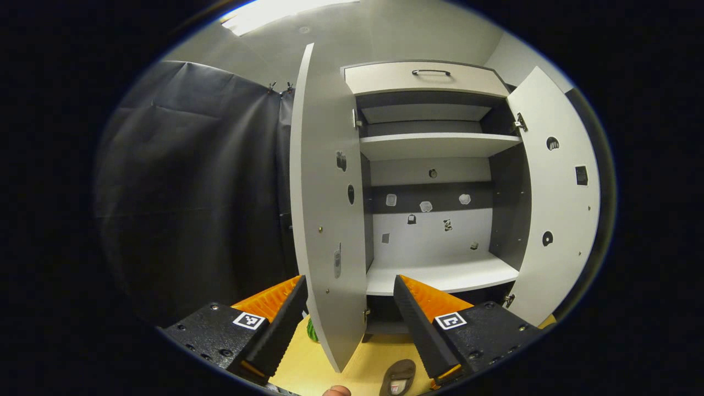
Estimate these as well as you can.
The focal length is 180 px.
Input: Does the drawer at pixel (x=429, y=77) lie farther from the camera than the shoe cabinet at pixel (x=434, y=181)?
A: No
B: Yes
Output: A: No
Input: For point (x=309, y=211) and point (x=419, y=322), whose distance to the camera is larger?
A: point (x=419, y=322)
B: point (x=309, y=211)
Output: B: point (x=309, y=211)
Input: The drawer at pixel (x=429, y=77) and the shoe cabinet at pixel (x=434, y=181): distance?
A: 23.5 cm
B: 42.5 cm
C: 77.0 cm
Output: B: 42.5 cm
Input: Depth estimate for point (x=319, y=190), please.
A: 20.6 cm
B: 81.2 cm
C: 40.9 cm
D: 10.4 cm
Output: A: 20.6 cm
